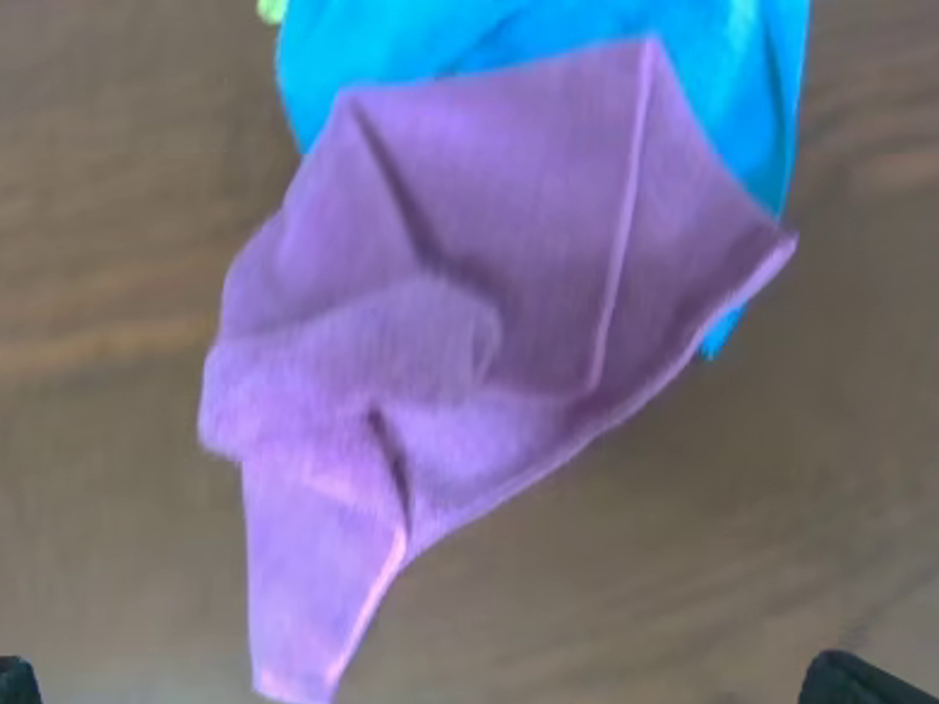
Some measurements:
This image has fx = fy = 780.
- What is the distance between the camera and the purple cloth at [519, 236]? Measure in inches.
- 12.1 inches
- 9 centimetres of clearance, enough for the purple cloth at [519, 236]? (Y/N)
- N
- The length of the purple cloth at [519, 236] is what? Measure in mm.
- 225 millimetres
